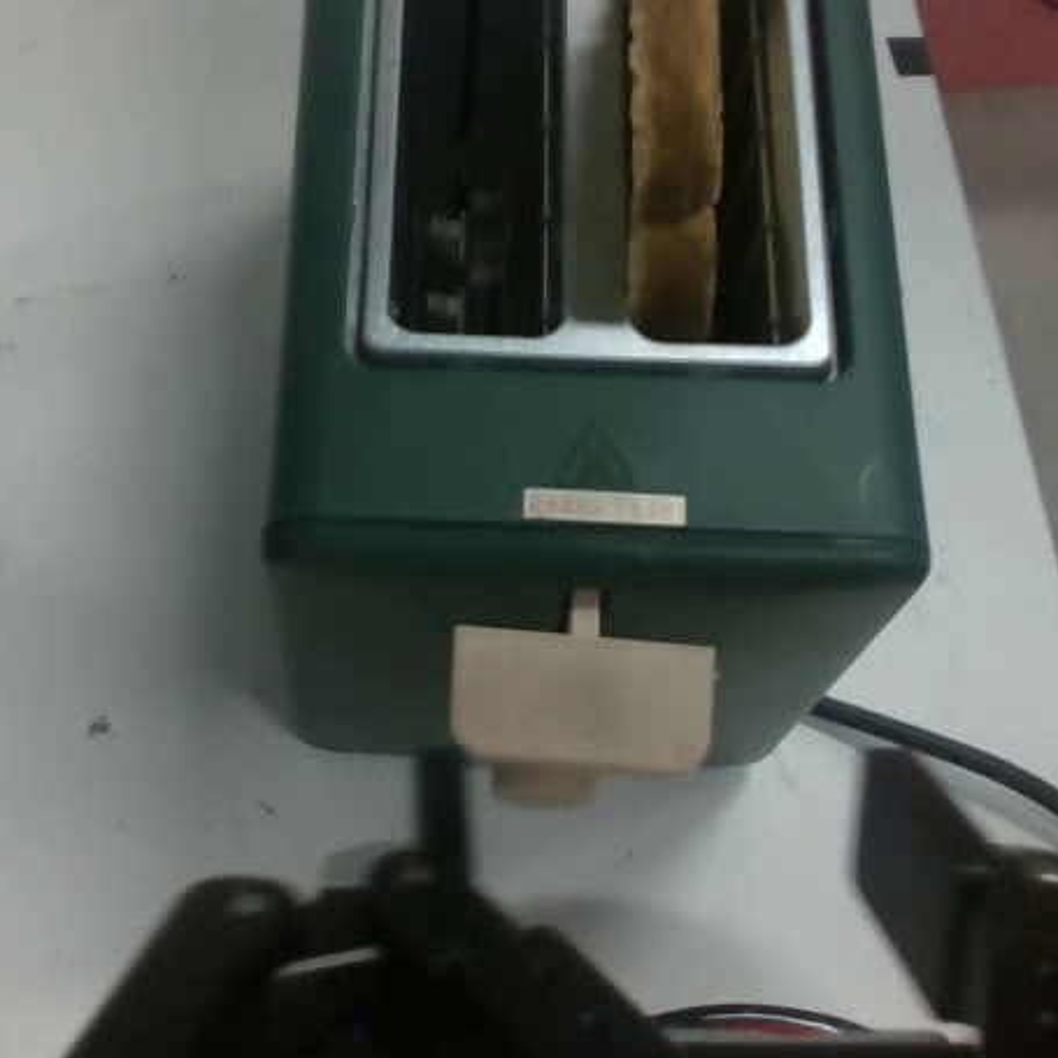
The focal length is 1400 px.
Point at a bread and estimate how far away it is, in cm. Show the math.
Pixel: (673, 266)
Opposite edges: (634, 170), (722, 171)
Size in pixels = √((722 − 634)² + (171 − 170)²) = 88 px
Real size ≈ 1.6 cm
Distance from the camera = focal length × real size ÷ size in pixels = 1400 × 1.6 ÷ 88 = 25.5 cm
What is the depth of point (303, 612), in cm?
28.9
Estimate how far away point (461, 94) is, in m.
0.387
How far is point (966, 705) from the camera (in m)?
0.419
